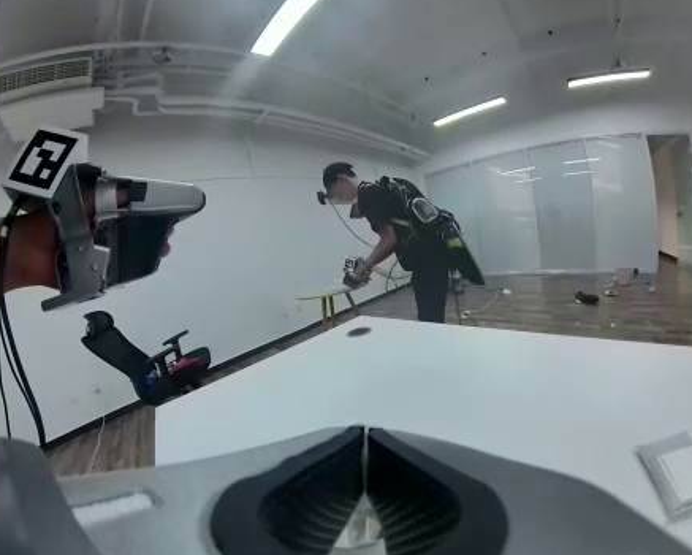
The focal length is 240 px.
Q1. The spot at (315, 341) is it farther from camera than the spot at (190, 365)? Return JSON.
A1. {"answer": false}

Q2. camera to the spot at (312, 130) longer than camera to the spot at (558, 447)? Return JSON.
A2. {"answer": true}

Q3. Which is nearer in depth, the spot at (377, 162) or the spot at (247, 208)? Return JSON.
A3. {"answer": "spot at (247, 208)"}

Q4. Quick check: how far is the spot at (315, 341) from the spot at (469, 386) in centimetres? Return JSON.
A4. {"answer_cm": 38}

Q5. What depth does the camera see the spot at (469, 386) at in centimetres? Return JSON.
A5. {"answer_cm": 26}

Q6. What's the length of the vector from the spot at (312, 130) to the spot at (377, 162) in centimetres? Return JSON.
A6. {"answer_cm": 151}

